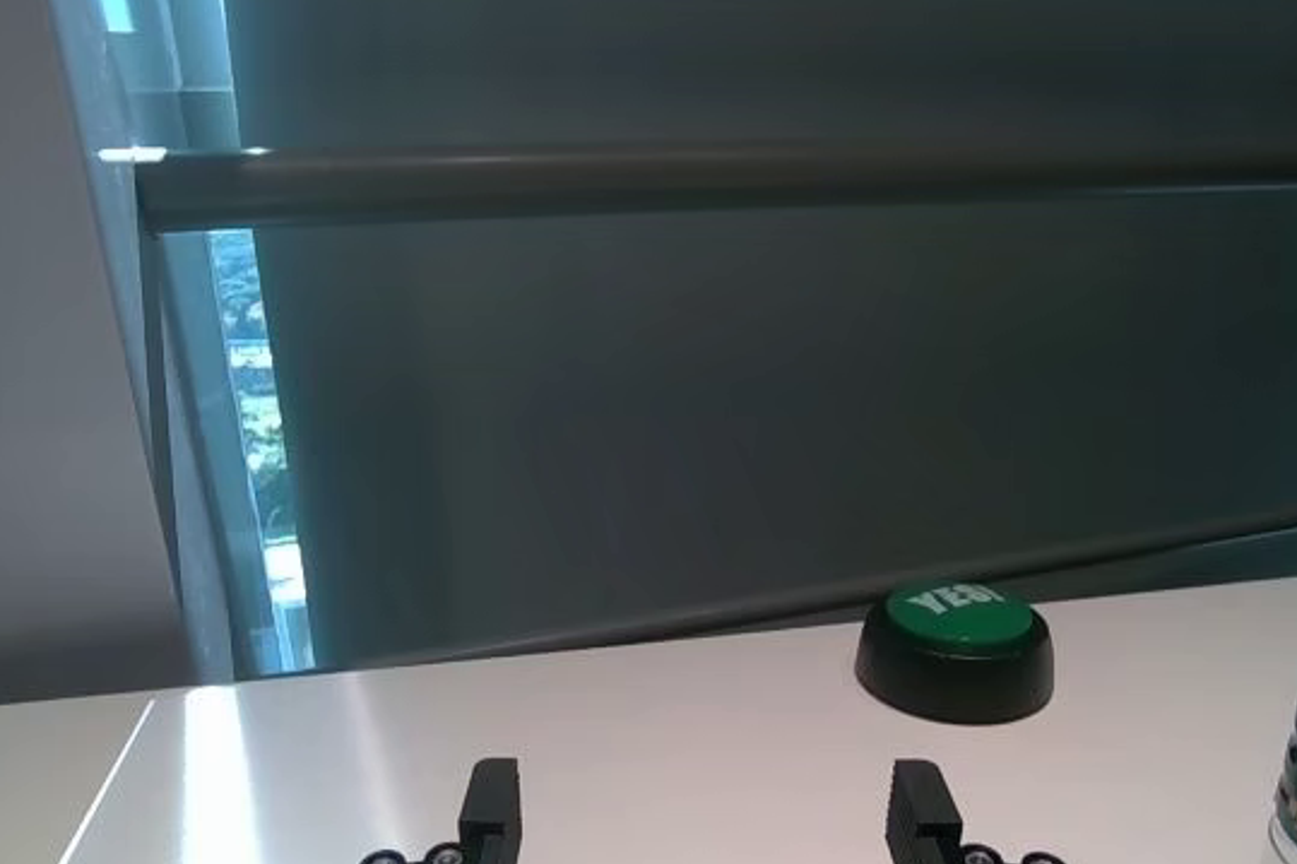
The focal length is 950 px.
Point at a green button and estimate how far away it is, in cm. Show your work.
Position in the image: (970, 617)
Endpoints: (886, 607), (1032, 623)
Apparent size = √((1032 - 886)² + (623 - 607)²) = 147 px
Actual size ≈ 6.3 cm
Depth = focal length · actual size / apparent size = 950 · 6.3 / 147 = 40.7 cm
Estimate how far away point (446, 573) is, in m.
0.96
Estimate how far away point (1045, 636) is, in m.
0.41
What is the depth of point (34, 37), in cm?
40.2
